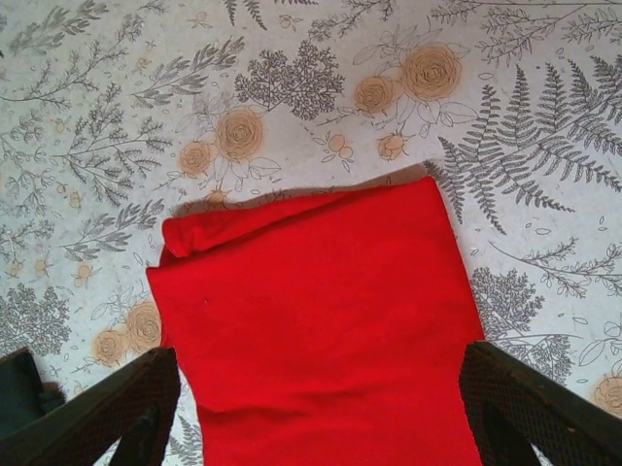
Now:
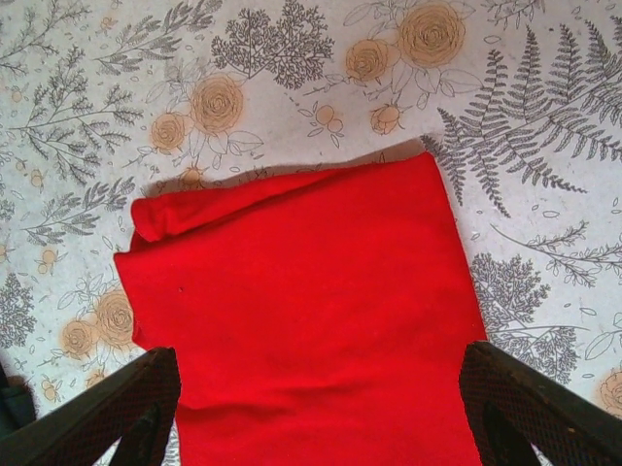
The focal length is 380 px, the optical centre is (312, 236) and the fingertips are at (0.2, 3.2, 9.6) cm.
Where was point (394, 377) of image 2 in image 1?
[401, 381]
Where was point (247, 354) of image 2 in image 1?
[266, 361]
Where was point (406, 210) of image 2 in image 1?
[411, 228]
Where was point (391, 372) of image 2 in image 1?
[398, 377]
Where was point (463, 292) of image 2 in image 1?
[464, 303]
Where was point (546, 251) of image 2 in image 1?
[540, 265]
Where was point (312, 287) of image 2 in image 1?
[326, 299]
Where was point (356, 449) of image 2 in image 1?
[366, 449]
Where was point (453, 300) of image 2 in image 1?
[455, 310]
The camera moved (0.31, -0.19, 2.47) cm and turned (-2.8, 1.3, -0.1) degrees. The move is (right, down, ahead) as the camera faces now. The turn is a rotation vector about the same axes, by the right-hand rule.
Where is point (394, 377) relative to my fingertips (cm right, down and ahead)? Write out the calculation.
In image 1: (401, 381)
Lens distortion: small
With the camera's turn undone = (401, 381) rotated by (2.8, -1.3, 0.1) degrees = (390, 360)
Shift in y = 360 − 377 = -17 px
Pixels from centre = 360 − 236 = 124 px
Depth = (focal length × move down − pixels from centre × move ahead) ÷ shift = (380 × (-0.19) − 124 × 2.47) ÷ (-17) = (-72.2 − 306.28) ÷ (-17) = -378.48 ÷ (-17) = 22.3 cm
Right of the camera = (x − centre x) × depth ÷ focal length = (394 − 312) × 22.3 ÷ 380 = 4.8 cm
Down from the camera = (y − centre y) × depth ÷ focal length = (377 − 236) × 22.3 ÷ 380 = 8.3 cm
Offset = (right, down, depth) − fingertips = (4.8, 8.3, 22.3) − (0.2, 3.2, 9.6) = (4.6, 5.1, 12.7) cm
Would closing now pinch that exact spot? no
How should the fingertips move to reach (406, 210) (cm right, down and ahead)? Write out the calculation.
In image 1: (411, 228)
Lens distortion: small
With the camera's turn undone = (411, 228) rotated by (2.8, -1.3, 0.1) degrees = (402, 210)
Shift in x = 402 − 406 = -4 px, too small to triangulate
Depth by eye ≈ 21.8 cm
Right of the camera = (x − centre x) × depth ÷ focal length = (406 − 312) × 21.8 ÷ 380 = 5.4 cm
Down from the camera = (y − centre y) × depth ÷ focal length = (210 − 236) × 21.8 ÷ 380 = -1.5 cm
Offset = (right, down, depth) − fingertips = (5.4, -1.5, 21.8) − (0.2, 3.2, 9.6) = (5.2, -4.7, 12.2) cm
Would closing now pinch that exact spot? no
